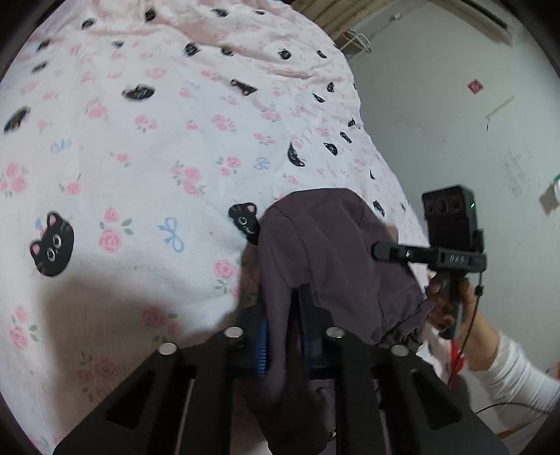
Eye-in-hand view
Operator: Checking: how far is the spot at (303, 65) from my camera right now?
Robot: About 389 mm from the camera.
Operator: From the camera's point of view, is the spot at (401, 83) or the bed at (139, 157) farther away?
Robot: Looks like the spot at (401, 83).
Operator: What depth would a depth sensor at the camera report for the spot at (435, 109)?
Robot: About 982 mm from the camera.
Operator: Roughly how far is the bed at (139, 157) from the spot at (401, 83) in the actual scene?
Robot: It comes to 1769 mm.
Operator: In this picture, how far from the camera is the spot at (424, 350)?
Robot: The depth is 286 mm.
